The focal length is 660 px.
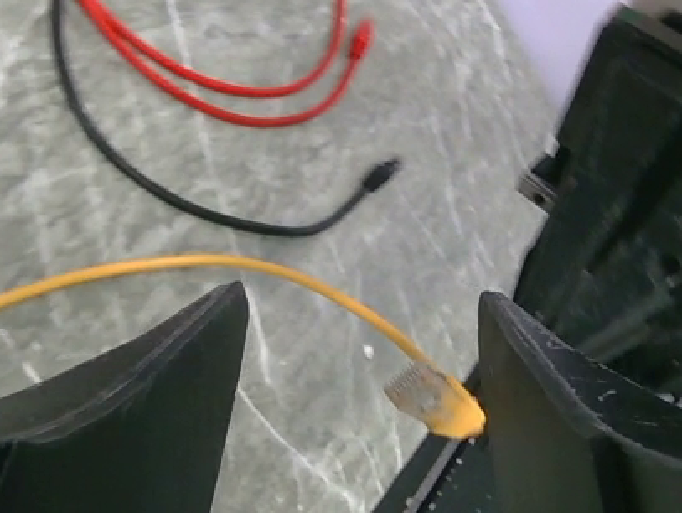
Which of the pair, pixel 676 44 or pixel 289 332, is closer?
pixel 676 44

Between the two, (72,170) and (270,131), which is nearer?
(72,170)

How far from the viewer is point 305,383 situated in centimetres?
39.9

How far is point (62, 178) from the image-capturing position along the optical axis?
0.34 m

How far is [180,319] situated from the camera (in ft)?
0.40

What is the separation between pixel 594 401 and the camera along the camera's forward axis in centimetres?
8.3

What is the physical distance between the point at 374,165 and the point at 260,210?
116 mm

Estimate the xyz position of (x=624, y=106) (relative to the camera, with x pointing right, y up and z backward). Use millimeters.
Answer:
(72, 38, -161)

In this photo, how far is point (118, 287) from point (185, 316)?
0.23 metres

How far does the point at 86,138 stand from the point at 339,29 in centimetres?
23.2

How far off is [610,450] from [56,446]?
0.06 meters

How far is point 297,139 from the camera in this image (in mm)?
448

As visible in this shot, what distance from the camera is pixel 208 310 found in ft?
0.42

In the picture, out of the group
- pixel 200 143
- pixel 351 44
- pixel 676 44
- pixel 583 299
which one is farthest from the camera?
pixel 351 44

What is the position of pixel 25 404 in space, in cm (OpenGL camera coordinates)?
(-3.9, -1.8, -8.5)

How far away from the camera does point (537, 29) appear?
0.72 metres

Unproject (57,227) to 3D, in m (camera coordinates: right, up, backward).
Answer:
(-0.138, 0.015, -0.329)

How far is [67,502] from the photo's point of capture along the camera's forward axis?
0.237 feet

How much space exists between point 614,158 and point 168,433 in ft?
0.42

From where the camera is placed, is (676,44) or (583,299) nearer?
(676,44)

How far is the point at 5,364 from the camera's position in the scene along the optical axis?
11.78 inches

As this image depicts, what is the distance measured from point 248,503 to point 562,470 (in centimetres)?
30.4

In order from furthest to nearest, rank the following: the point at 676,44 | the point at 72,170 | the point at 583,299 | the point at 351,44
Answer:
the point at 351,44, the point at 72,170, the point at 583,299, the point at 676,44
